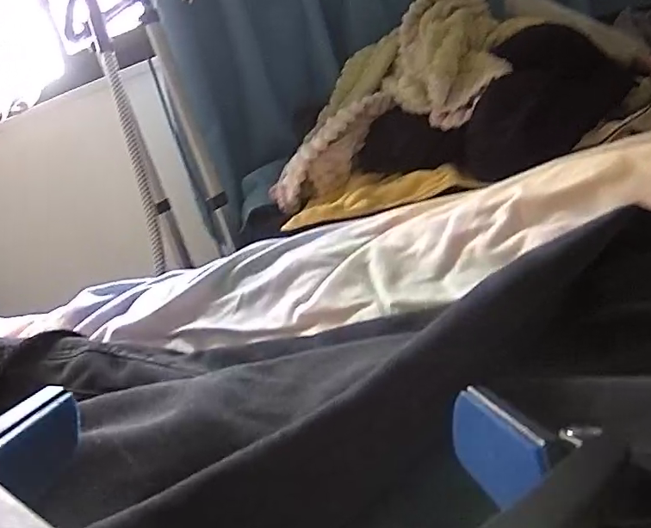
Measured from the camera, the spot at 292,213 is 1.3 meters away.
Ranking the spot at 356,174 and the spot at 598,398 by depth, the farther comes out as the spot at 356,174.
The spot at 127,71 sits 1.4 meters from the camera.
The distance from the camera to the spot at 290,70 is 1.5 meters.
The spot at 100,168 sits 1.7 meters from the camera.
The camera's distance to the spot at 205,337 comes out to 0.5 meters.
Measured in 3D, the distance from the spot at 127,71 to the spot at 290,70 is 0.4 meters.
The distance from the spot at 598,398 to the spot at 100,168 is 1.6 meters.
